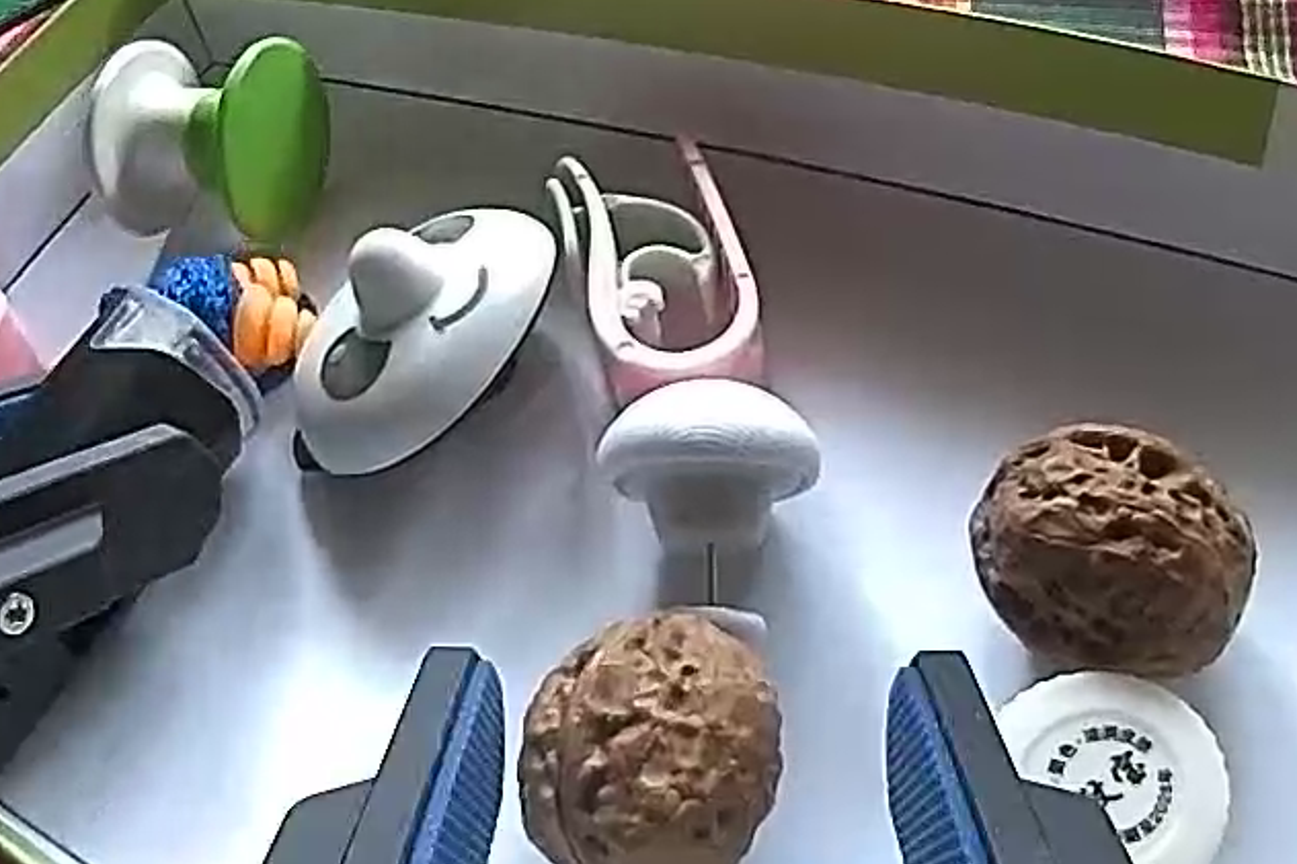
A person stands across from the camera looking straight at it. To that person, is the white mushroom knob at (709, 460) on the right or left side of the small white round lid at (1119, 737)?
right
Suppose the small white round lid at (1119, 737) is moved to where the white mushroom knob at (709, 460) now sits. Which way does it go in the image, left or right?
left
